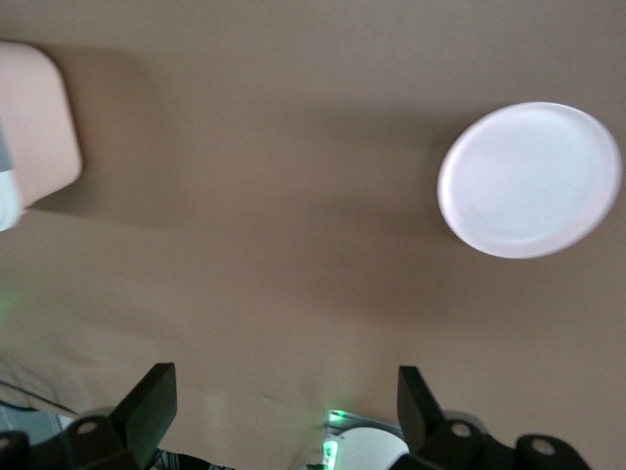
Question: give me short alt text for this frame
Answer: Black gripper fingers over a tan surface with a white disc and a pale pink object.

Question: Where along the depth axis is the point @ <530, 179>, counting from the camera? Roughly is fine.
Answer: Roughly 441 mm from the viewpoint.

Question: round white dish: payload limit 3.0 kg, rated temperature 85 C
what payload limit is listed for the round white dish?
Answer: 3.0 kg

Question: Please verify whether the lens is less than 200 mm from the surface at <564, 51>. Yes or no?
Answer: No.

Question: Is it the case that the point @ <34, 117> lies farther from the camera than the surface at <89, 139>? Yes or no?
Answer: No.

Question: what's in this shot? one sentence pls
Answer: A wrist-camera view of a plain brownish surface with a round white plate-like object at right, a pale pink rounded object at the left edge, and black gripper fingers at the bottom.

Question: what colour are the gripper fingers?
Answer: black

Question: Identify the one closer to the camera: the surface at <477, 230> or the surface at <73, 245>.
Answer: Pretty sure it's the surface at <477, 230>.

